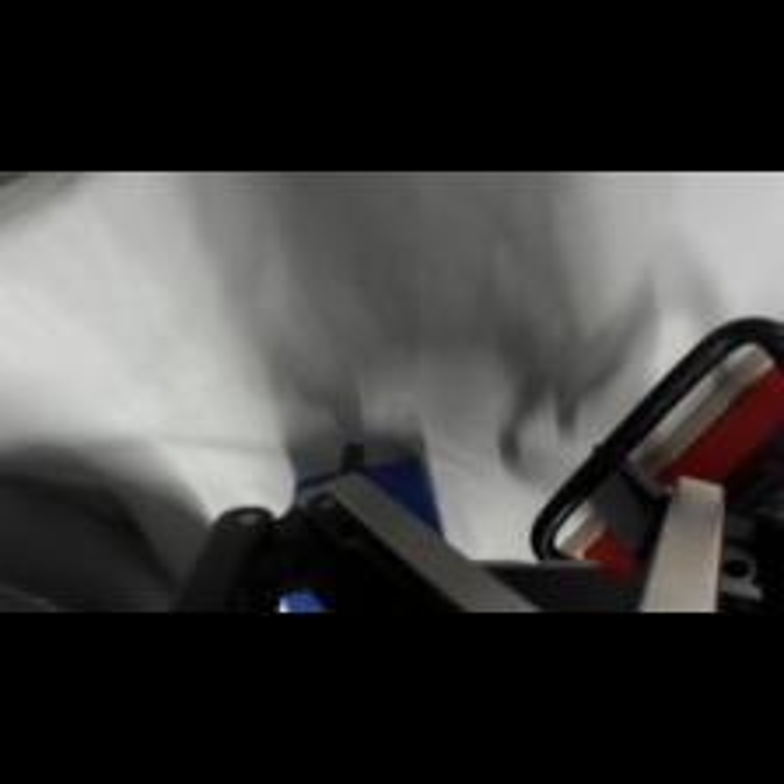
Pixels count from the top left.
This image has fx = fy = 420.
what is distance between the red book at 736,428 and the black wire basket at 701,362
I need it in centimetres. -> Roughly 6.7 cm in a straight line.
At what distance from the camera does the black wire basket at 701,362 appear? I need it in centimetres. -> It's 12.6 cm away.
